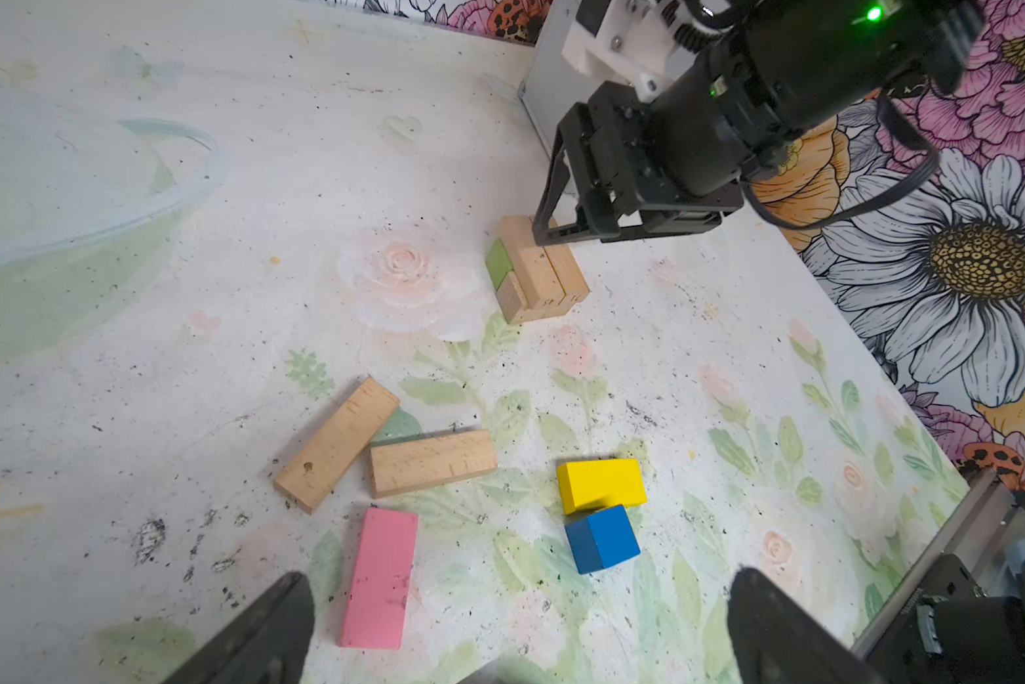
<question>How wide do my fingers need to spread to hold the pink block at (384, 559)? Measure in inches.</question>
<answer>Maybe 1.1 inches.</answer>
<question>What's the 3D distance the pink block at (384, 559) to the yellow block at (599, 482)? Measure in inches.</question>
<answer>Roughly 5.7 inches.</answer>
